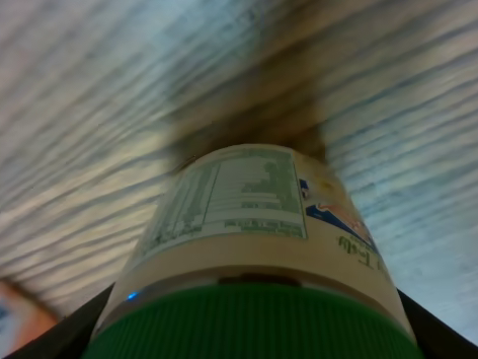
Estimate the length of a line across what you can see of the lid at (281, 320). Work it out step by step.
Real span ≈ 4.8 cm
Endpoints: (118, 320), (390, 320)
Apparent span = 390 - 118 = 272 px
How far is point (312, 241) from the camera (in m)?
0.066
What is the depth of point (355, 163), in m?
0.122
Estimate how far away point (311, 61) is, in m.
0.105
